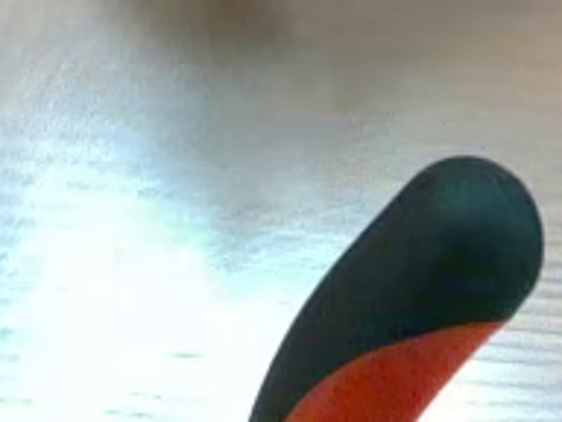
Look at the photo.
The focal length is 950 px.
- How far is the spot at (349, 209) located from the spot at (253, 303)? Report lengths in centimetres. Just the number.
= 2.7
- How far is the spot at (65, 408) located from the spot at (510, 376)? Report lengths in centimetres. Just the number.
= 9.1
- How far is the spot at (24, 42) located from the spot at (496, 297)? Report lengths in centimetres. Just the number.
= 11.9
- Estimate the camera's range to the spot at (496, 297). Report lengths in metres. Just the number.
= 0.074
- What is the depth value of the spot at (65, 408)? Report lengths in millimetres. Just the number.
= 192
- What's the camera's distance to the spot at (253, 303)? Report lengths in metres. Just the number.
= 0.187
